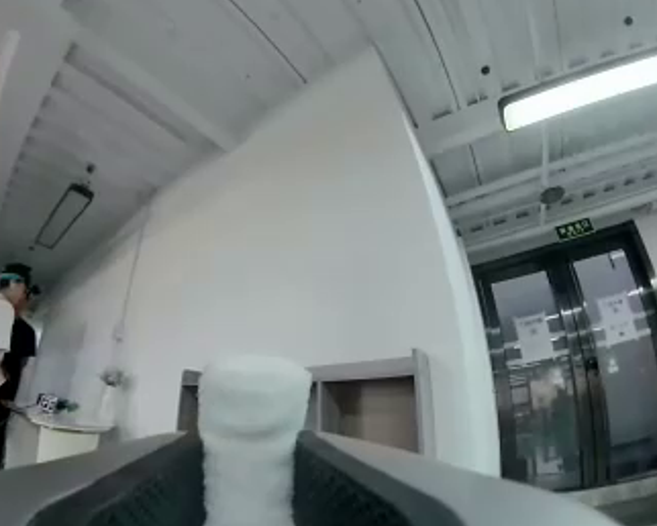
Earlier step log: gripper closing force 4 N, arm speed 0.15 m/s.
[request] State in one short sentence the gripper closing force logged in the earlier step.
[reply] The logged gripper closing force was 4 N.
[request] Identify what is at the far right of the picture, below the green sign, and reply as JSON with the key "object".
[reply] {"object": "glass double doors"}
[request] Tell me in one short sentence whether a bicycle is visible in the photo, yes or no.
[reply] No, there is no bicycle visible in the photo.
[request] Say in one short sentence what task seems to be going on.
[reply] A gripper seems to be holding and moving a soft white object.
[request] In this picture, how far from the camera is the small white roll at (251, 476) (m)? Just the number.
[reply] 0.09
